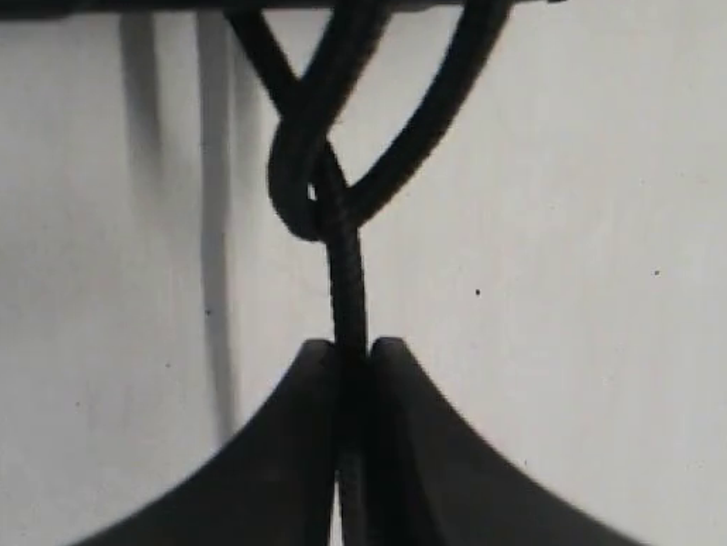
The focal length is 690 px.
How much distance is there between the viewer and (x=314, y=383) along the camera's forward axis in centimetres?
9.8

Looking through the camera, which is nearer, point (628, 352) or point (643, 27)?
point (643, 27)

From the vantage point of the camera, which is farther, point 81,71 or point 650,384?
point 650,384

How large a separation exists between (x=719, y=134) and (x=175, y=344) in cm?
27.4

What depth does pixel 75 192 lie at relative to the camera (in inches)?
4.97

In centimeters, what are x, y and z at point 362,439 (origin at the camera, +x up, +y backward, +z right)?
(-2.6, -11.2, 0.0)

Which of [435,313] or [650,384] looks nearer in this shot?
[435,313]

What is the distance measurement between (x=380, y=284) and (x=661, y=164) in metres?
0.159

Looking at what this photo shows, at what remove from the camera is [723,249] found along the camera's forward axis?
35.4 centimetres

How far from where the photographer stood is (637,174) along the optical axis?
0.900 feet

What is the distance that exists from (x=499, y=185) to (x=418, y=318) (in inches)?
1.93

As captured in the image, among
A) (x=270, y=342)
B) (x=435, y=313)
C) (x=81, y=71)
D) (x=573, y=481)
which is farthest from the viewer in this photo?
(x=573, y=481)

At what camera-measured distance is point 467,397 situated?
0.755 feet

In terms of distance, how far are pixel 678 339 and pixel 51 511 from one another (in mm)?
289

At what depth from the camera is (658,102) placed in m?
0.273

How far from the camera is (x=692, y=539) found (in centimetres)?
41.7

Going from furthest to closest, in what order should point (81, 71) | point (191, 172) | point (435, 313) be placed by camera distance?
point (435, 313) > point (191, 172) > point (81, 71)

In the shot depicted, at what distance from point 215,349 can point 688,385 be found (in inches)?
11.16

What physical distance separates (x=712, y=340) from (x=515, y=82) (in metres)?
0.228

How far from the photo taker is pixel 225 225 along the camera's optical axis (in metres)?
0.151

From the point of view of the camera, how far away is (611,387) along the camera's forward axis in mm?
300

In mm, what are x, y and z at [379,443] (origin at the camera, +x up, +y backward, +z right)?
(-23, -96, 2)

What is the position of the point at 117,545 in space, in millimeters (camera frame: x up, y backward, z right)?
(-22, -58, -20)
